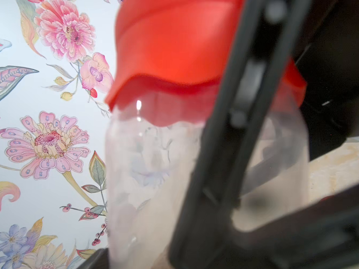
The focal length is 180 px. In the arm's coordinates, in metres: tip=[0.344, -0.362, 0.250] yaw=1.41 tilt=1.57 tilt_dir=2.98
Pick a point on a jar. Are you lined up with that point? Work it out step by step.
Jar: pixel (150, 181)
Where the gripper would land, going straight down: (194, 258)
Offset right in the image ≈ 0.002 m
Offset up in the image ≈ -0.004 m
Image right, in the arm's axes = (cos(yaw), sin(yaw)) = (cos(1.41), sin(1.41)) = (0.160, 0.987)
Image up, in the arm's axes = (-sin(yaw), cos(yaw)) = (-0.987, 0.160)
Move = offset right * image right + offset up * image up = 0.002 * (0.160, 0.987) + (-0.004) * (-0.987, 0.160) = (0.004, 0.001) m
Target = tip + move = (0.344, -0.362) + (0.004, 0.001) = (0.348, -0.361) m
Distance to move = sqrt(0.004^2 + 0.001^2) = 0.004 m
Lined up (within 0.02 m)? 0.004 < 0.02, so yes
